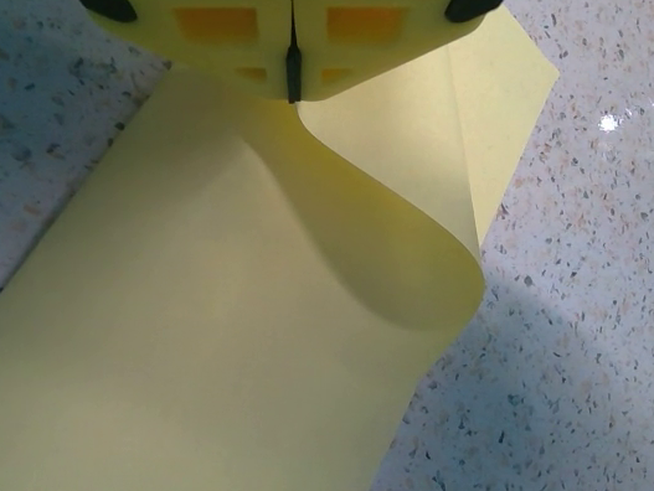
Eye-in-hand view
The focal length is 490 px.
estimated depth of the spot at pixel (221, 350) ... 10.3 centimeters
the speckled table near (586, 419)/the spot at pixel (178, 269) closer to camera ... The spot at pixel (178, 269)
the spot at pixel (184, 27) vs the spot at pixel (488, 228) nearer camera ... The spot at pixel (184, 27)
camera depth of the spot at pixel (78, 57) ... 9.1 centimeters
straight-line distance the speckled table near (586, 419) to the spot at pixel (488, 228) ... 8.0 centimeters
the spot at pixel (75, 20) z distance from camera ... 9.0 centimeters
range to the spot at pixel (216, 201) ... 10.3 centimeters
